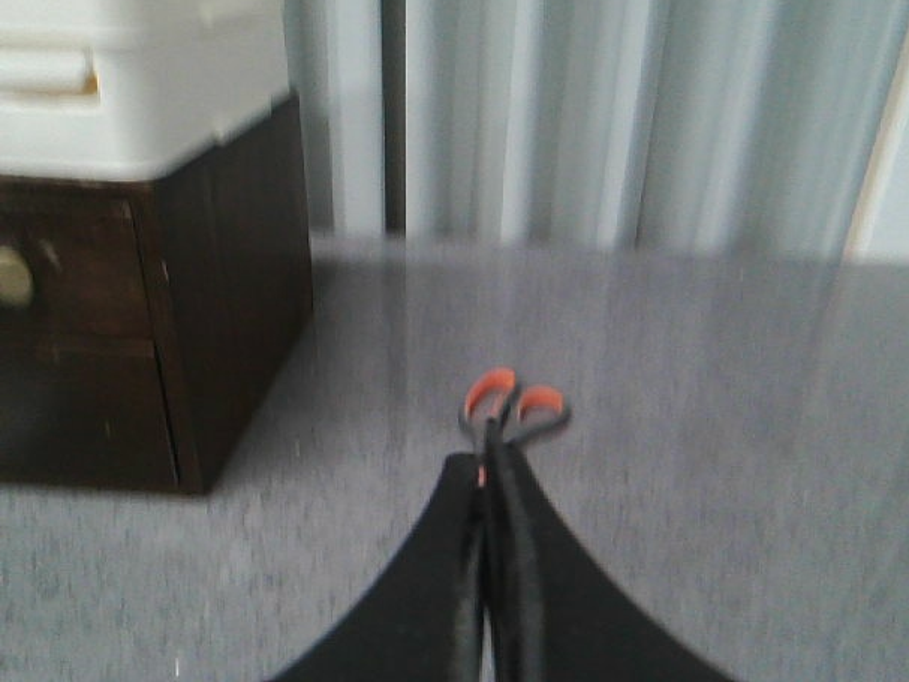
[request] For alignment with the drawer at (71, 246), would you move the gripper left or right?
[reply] Left, I think.
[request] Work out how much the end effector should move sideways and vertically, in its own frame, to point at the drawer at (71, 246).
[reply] It's 204 millimeters to the left and 31 millimeters down in the gripper's frame.
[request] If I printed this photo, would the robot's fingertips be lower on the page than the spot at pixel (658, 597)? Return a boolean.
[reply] False.
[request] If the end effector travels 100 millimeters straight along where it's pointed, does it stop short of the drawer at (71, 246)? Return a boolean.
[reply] True
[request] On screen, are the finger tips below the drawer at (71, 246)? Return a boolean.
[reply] True.
